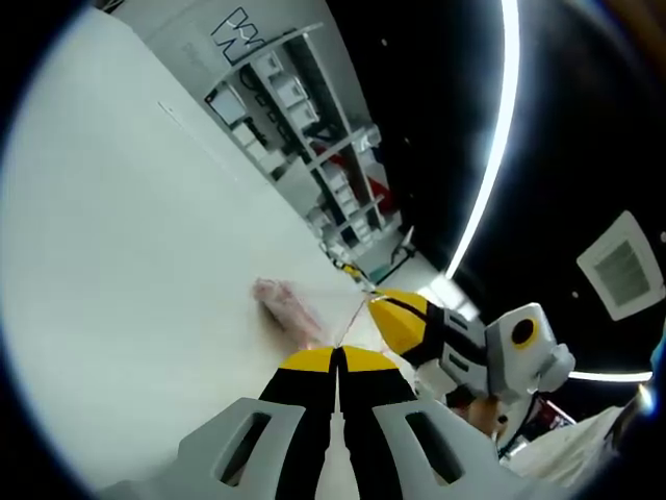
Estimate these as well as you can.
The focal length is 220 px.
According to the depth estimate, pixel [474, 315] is 4.8 metres from the camera.
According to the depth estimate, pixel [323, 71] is 1.7 metres from the camera.
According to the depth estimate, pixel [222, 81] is 1.6 metres from the camera.
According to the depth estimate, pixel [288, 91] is 1.7 metres from the camera.
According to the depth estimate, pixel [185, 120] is 0.3 metres from the camera.
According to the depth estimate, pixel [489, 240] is 3.2 metres from the camera.
